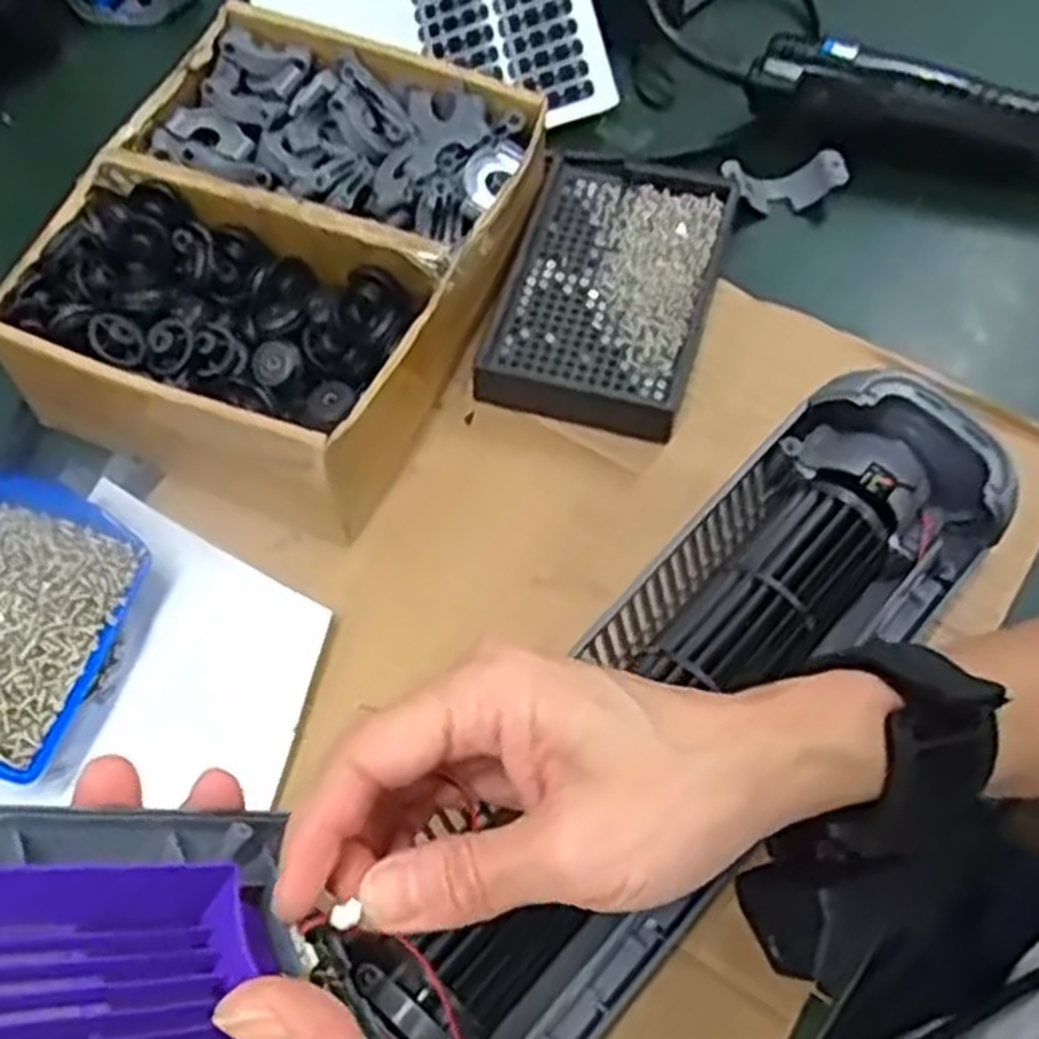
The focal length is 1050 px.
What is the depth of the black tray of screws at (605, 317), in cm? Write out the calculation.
Opposite edges: (644, 167), (567, 423)
Actual size ≈ 12.2 cm
Size in pixels = √((644 - 567)² + (423 - 167)²) = 267 px
Depth = focal length · actual size / size in pixels = 1050 · 12.2 / 267 = 48.0 cm
